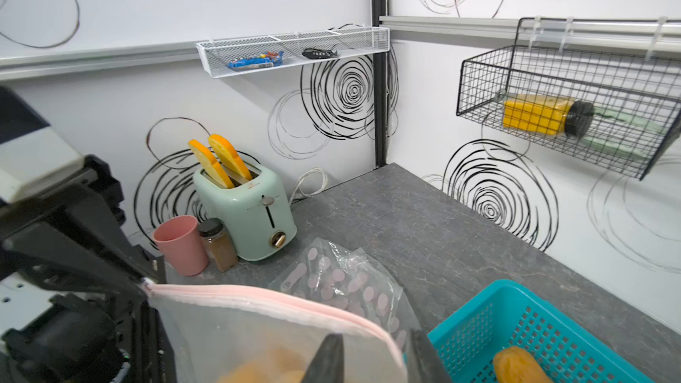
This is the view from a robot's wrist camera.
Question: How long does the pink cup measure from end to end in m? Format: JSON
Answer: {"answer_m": 0.116}

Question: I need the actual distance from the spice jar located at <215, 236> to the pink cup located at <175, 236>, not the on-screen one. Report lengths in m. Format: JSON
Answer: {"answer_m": 0.096}

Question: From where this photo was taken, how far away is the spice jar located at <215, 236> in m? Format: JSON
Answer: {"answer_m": 0.539}

